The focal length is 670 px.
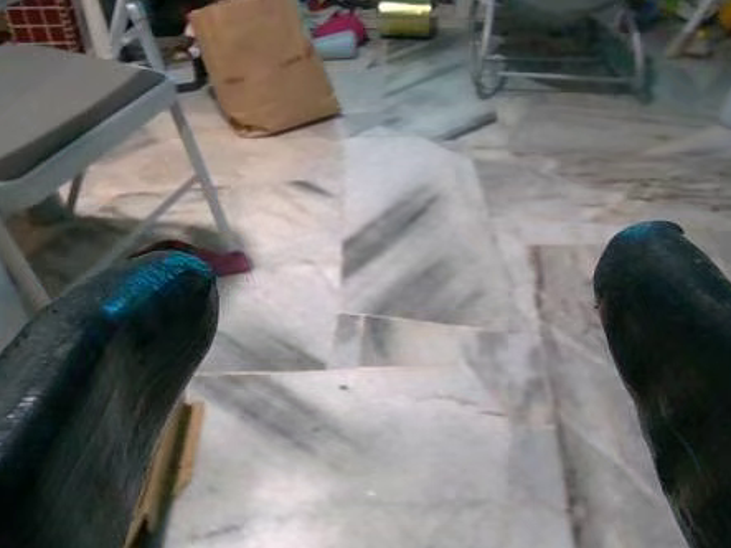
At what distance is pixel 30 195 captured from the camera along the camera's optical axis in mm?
834

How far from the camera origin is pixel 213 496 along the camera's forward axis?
921 mm

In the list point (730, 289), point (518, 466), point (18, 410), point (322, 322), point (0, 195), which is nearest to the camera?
point (18, 410)

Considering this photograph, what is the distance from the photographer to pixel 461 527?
89.2 cm

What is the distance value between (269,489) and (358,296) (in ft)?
1.33

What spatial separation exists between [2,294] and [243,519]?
421 millimetres

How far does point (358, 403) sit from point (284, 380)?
5.04 inches

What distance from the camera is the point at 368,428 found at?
1003mm

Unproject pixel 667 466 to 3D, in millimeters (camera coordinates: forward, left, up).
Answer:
(86, -38, -24)

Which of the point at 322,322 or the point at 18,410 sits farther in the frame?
the point at 322,322

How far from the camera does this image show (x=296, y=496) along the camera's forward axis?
3.025 feet

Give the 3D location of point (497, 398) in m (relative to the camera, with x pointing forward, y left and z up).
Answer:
(1.048, -0.204, -0.193)

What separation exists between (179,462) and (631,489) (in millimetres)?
634

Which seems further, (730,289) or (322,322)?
(322,322)

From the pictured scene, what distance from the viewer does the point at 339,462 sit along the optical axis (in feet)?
3.15

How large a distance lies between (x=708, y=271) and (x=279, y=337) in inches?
42.40

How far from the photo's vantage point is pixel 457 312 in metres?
1.19

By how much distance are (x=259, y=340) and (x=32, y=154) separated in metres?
0.47

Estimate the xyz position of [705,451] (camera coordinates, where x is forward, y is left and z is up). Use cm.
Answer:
(7.7, -3.9, -2.0)

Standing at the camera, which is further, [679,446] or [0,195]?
[0,195]

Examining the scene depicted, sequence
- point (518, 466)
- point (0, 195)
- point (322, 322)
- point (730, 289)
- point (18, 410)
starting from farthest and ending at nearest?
point (322, 322) → point (518, 466) → point (0, 195) → point (730, 289) → point (18, 410)

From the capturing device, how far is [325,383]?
3.501 ft

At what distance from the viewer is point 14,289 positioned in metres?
0.78
